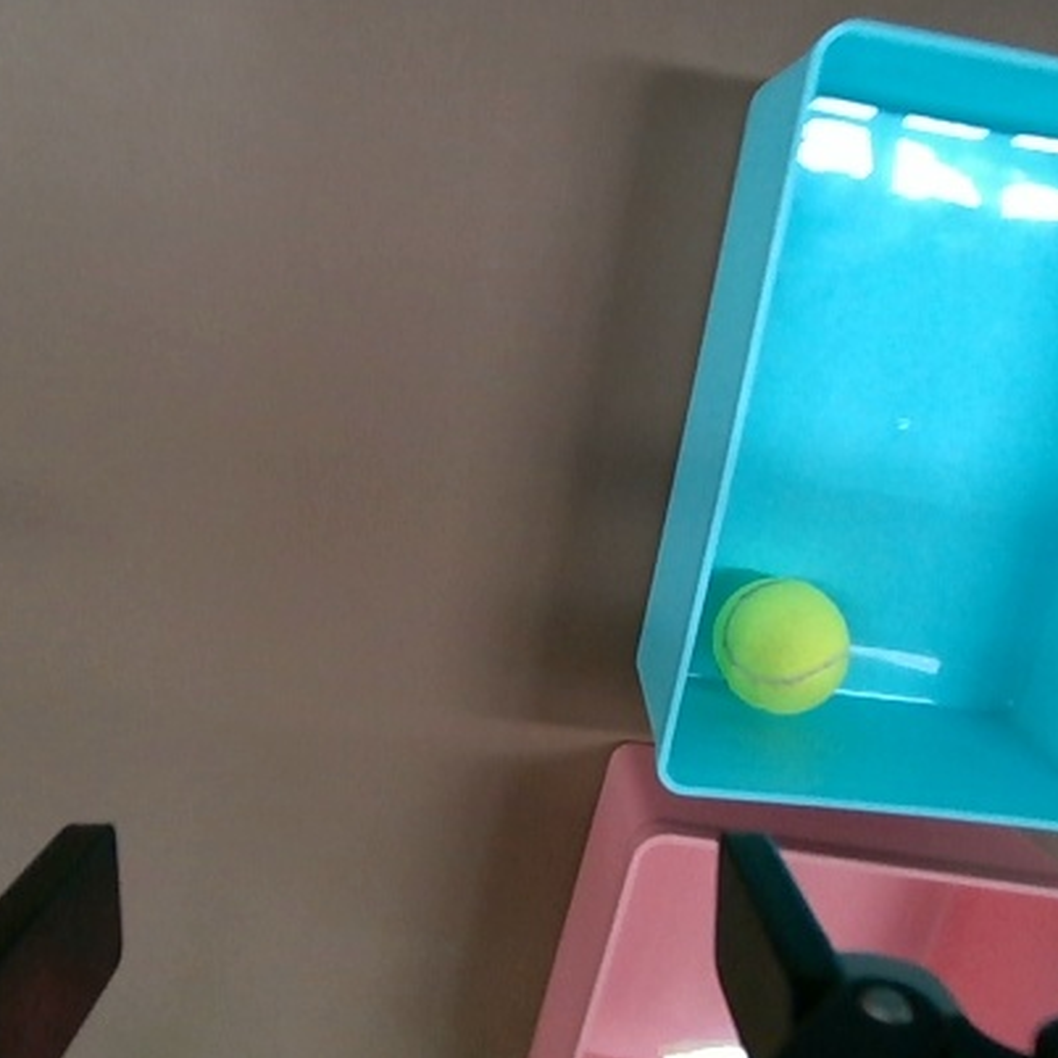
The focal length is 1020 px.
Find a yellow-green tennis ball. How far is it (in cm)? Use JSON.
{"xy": [782, 635], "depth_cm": 49.5}
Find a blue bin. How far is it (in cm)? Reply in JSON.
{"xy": [1009, 367], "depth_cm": 51.8}
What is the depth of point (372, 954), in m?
0.59
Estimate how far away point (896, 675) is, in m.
0.55
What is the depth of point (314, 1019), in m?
0.60
